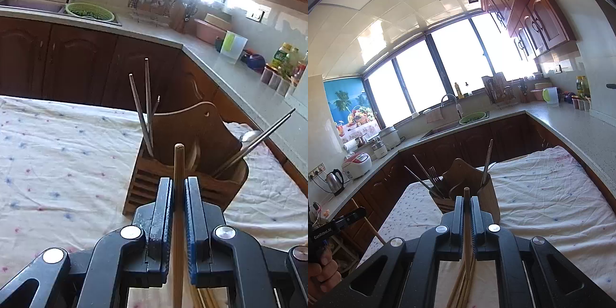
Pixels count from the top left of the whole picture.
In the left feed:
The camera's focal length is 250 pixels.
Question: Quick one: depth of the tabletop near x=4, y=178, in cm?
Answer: approximately 34.8 cm

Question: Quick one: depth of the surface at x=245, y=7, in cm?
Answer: approximately 159.4 cm

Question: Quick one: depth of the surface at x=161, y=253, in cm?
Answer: approximately 7.4 cm

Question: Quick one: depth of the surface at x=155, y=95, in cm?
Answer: approximately 145.8 cm

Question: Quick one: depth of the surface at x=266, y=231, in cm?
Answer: approximately 42.3 cm

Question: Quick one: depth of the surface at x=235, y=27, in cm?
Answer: approximately 170.2 cm

